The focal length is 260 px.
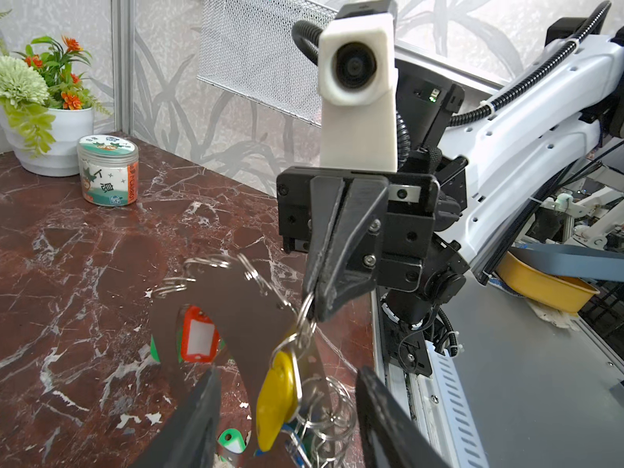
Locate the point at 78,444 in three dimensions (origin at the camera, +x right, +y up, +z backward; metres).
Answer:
(-0.185, -0.156, -0.192)

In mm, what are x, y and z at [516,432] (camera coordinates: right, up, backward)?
(262, -241, -368)

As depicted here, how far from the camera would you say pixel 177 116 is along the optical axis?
0.690m

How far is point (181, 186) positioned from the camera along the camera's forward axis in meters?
0.550

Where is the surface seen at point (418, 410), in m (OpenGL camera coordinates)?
(0.128, -0.203, -0.338)

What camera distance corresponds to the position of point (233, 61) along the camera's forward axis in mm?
605

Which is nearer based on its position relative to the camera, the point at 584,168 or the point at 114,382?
the point at 114,382

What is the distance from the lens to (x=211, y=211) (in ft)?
1.695

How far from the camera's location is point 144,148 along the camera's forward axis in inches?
24.82

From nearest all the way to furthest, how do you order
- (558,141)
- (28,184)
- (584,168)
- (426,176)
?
(426,176), (558,141), (584,168), (28,184)

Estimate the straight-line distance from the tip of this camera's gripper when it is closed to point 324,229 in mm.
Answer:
68

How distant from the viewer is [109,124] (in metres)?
0.663

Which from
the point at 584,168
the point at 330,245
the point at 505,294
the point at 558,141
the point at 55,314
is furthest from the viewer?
the point at 505,294

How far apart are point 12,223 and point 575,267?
38.42 inches

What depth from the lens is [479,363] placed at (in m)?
0.452

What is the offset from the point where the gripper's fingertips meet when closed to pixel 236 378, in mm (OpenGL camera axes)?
(-74, -97, -188)

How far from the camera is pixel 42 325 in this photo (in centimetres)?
24.4

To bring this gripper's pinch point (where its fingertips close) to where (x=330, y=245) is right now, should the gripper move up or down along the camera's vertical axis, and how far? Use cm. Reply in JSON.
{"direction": "up", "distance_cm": 4.6}

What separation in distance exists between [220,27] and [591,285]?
38.68 inches

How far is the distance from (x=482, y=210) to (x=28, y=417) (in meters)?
0.496

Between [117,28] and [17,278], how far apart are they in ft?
2.031

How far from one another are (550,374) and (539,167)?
0.372 m

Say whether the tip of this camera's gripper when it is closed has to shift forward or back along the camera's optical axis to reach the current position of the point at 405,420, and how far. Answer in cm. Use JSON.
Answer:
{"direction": "back", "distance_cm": 2.2}

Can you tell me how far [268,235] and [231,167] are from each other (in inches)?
12.19

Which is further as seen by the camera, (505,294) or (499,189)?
(505,294)

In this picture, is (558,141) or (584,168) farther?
(584,168)

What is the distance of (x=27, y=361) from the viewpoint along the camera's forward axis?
8.56 inches
